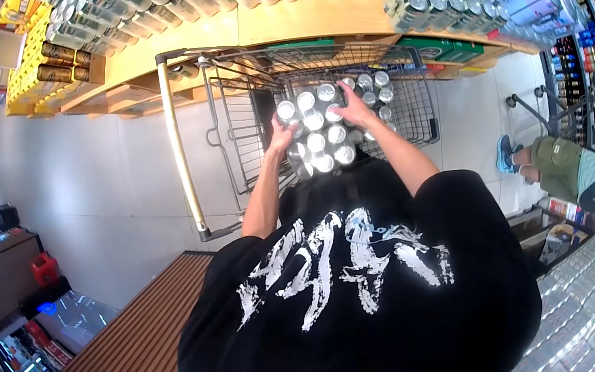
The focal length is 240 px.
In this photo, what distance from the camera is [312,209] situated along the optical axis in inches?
20.92

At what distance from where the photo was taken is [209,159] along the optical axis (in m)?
1.427

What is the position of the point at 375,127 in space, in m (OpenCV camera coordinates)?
(0.175, -0.129, 0.513)

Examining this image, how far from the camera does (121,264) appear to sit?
1836 millimetres

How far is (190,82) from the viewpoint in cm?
100.4

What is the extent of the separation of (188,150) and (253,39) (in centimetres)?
93.2

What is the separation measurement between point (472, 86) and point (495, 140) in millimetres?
412

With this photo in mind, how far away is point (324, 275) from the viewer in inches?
11.92

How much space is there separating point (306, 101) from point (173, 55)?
40.4 cm

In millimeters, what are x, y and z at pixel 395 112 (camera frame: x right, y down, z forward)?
(412, -300, 919)

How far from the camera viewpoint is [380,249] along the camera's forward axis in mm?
333

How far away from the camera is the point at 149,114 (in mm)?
1298

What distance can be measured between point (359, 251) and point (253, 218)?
22.3cm

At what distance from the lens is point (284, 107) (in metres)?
0.692

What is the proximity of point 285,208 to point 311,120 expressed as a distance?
0.918 feet

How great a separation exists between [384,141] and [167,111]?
1.699ft

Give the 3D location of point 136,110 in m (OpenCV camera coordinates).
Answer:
(-0.959, -0.425, 1.162)

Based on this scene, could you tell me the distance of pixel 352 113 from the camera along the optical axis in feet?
1.912
